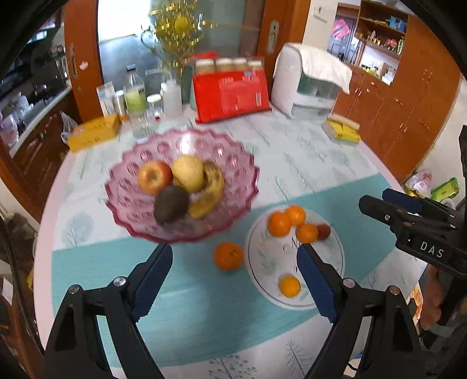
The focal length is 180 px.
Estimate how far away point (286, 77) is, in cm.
51.7
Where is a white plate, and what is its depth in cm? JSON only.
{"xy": [271, 271], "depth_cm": 27.5}
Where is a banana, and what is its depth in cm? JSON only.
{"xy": [209, 194], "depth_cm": 30.7}
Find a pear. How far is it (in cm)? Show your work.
Position in the image: (188, 173)
Opposite edges: (173, 175), (204, 172)
Size in pixels = sqrt((204 - 173)^2 + (175 - 172)^2) = 31 px
True size: about 5.6 cm
Distance = focal length * true size / size in pixels = 180 * 5.6 / 31 = 32.5 cm
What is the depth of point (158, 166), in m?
0.298
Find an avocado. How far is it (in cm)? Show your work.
Position in the image: (171, 204)
Opposite edges: (158, 194), (182, 218)
Size in pixels = sqrt((182 - 158)^2 + (218 - 194)^2) = 34 px
True size: about 5.5 cm
Distance = focal length * true size / size in pixels = 180 * 5.5 / 34 = 29.1 cm
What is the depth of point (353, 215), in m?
0.364
